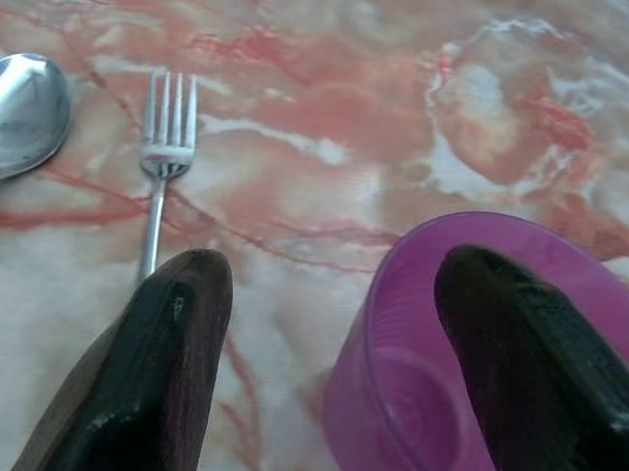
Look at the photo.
Which would the camera see as farther away: the surface at x=358, y=195 or the surface at x=422, y=17? Answer in a sentence.
The surface at x=422, y=17 is the more distant one.
Using depth, how far is the fork located at x=162, y=177 from the surface at x=99, y=250? Answer in a sentence.
I'd say 43 mm.
the depth at the fork located at x=162, y=177? Answer in a sentence.
I'd estimate 208 mm.
Distance, the surface at x=228, y=176 to the surface at x=422, y=17? Tell me briefly.
~204 mm
What depth does the camera see the surface at x=435, y=293 at? Tell me briefly.
107 mm from the camera.
